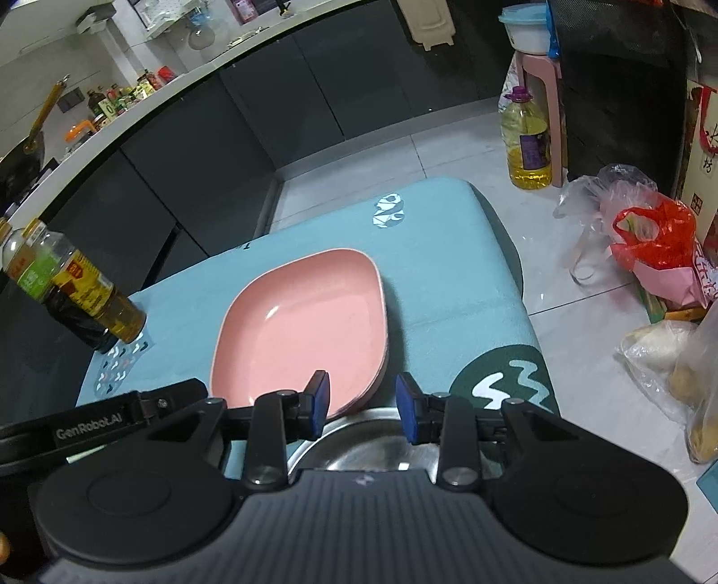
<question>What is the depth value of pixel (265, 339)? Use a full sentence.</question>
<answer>The z-distance from the camera to pixel (265, 339) is 27.3 centimetres.</answer>
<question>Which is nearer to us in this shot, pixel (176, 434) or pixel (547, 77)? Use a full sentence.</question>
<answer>The nearer to the camera, of pixel (176, 434) and pixel (547, 77), is pixel (176, 434).</answer>
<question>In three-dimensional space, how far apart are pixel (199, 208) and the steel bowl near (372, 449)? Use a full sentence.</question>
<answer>Measured in 3D, the distance from pixel (199, 208) to the steel bowl near (372, 449) is 102.3 centimetres.</answer>
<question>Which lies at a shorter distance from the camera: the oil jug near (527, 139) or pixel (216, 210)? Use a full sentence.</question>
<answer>In the comparison between the oil jug near (527, 139) and pixel (216, 210), the closer to the camera is the oil jug near (527, 139).</answer>
